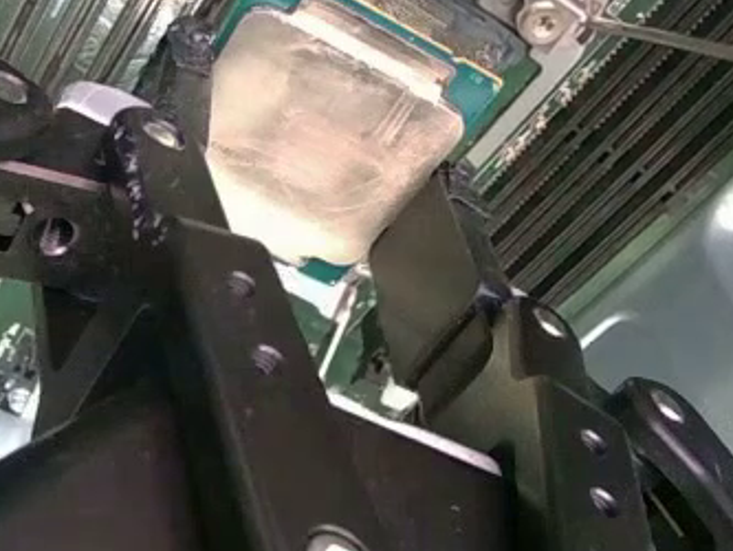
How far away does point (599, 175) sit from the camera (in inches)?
8.28

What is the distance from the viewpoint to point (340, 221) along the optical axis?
0.16 metres

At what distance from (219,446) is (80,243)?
0.147 ft

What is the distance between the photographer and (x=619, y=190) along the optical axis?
0.21 meters

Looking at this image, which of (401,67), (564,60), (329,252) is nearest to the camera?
(401,67)

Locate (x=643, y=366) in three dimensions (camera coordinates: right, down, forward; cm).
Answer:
(6.5, 2.1, 21.8)

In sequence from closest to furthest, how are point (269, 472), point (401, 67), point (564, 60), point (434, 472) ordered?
point (269, 472), point (434, 472), point (401, 67), point (564, 60)

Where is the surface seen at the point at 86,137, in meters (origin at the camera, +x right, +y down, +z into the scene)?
(-0.036, -0.018, 0.109)

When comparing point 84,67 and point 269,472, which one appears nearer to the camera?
point 269,472

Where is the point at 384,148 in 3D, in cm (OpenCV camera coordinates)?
(0.3, -2.1, 14.7)

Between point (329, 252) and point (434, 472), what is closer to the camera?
point (434, 472)

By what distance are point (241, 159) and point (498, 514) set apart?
77 millimetres

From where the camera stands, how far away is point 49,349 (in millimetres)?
101

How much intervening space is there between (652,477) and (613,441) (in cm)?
1.3

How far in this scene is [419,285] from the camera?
0.14 m

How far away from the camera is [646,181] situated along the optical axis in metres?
0.21

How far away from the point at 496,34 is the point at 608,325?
8.8cm

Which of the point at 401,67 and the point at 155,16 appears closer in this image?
the point at 401,67

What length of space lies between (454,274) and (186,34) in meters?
0.06

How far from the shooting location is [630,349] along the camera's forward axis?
225 millimetres

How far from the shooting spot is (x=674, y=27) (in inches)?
7.32

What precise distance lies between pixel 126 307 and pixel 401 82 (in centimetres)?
6.6

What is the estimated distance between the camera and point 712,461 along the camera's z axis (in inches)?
4.45
